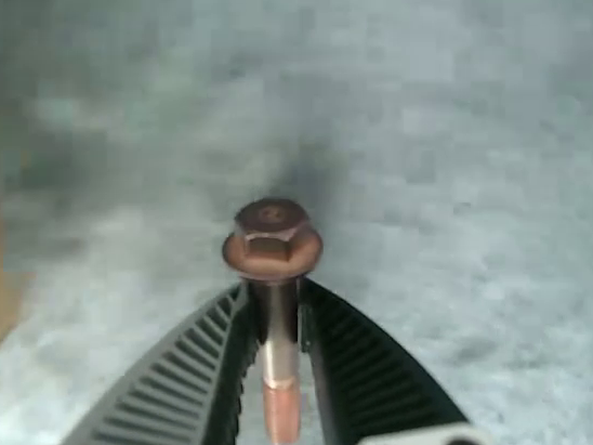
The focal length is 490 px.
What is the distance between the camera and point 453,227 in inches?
5.00

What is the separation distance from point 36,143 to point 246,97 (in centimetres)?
5.0

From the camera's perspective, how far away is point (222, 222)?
12.7 cm

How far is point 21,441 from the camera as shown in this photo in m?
0.171

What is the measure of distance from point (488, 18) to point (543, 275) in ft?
0.234

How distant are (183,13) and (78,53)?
0.97 inches

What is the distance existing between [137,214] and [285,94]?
0.160 ft

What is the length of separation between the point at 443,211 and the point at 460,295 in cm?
2.9

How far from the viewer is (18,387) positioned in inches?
6.22

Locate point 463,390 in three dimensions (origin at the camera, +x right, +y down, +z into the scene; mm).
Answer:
(55, 55, 159)

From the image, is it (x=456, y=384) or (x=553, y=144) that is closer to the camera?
(x=553, y=144)

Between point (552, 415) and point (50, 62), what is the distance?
0.182 meters

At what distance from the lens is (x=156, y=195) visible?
123 mm

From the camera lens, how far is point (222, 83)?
0.109 meters

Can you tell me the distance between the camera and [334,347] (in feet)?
0.328

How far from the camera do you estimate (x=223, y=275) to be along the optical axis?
0.445ft

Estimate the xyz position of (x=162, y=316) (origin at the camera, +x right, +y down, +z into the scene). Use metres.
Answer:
(-0.039, 0.027, 0.143)

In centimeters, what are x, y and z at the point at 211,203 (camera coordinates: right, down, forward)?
(-2.1, -0.5, 12.4)

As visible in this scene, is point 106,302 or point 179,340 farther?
point 106,302

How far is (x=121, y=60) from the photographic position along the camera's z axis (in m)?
0.107
